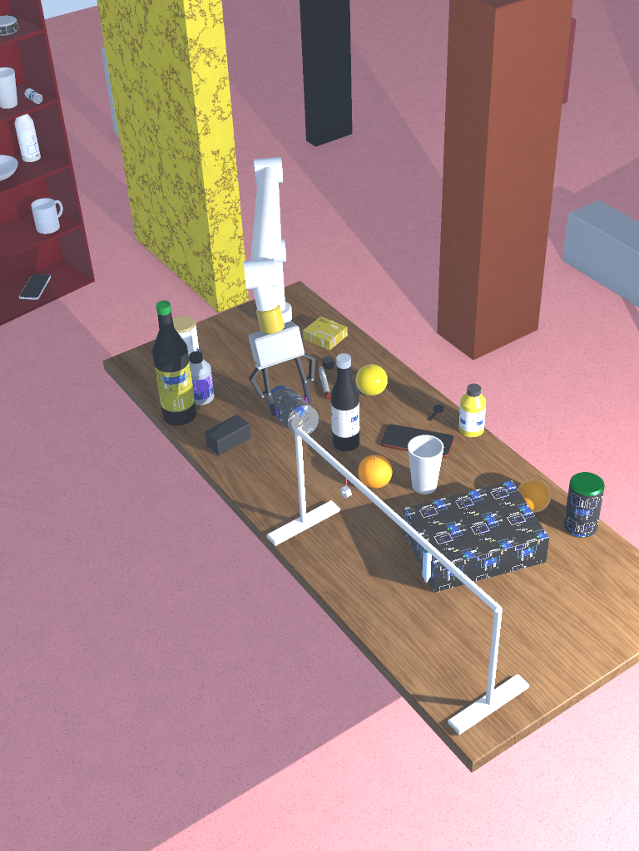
The estimated depth of the surface at (274, 352) from the camera is 231 centimetres.
The camera sees the box at (478, 533) at a depth of 219 centimetres.
When the surface at (51, 444) and the can at (583, 504) are compared by distance to the camera, the closer is the can at (583, 504).
Judging by eye, the marker at (324, 381) is 266 centimetres from the camera.
